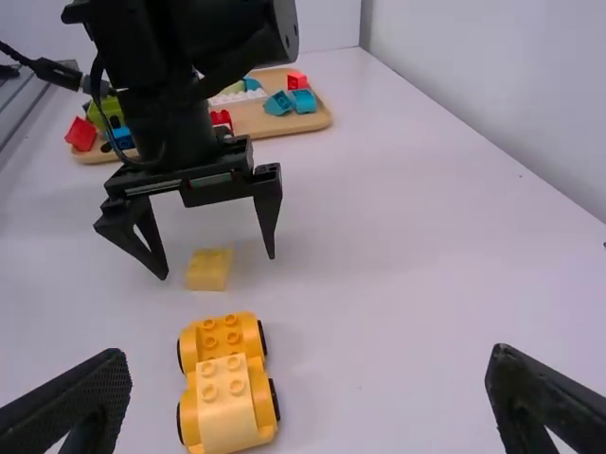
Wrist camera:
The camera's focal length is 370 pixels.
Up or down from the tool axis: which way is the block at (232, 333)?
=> down
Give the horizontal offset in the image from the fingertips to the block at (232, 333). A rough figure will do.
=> 5cm left
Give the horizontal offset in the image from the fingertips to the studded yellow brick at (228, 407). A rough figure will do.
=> 4cm left
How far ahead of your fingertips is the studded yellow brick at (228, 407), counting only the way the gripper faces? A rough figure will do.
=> 8cm
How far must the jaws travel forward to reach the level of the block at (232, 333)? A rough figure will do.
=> 14cm
